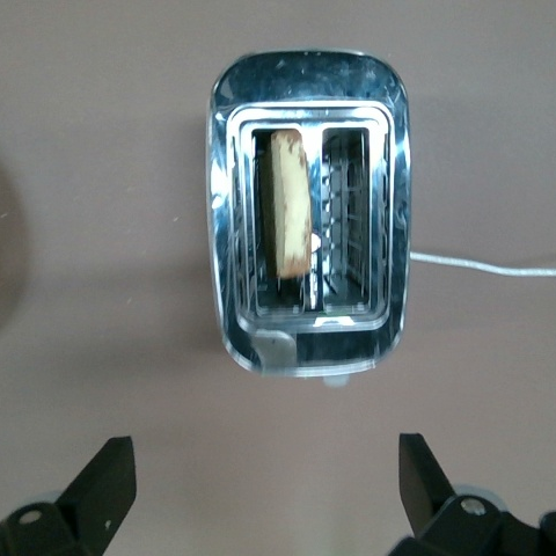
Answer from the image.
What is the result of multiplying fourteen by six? Fourteen multiplied by six equals eighty-four.
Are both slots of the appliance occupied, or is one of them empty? The left slot is occupied, while the right slot is empty.
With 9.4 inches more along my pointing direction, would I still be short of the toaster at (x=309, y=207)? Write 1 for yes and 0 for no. 0
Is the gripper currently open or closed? It is open.
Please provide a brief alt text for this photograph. Overhead view of a shiny toaster between gripper fingers
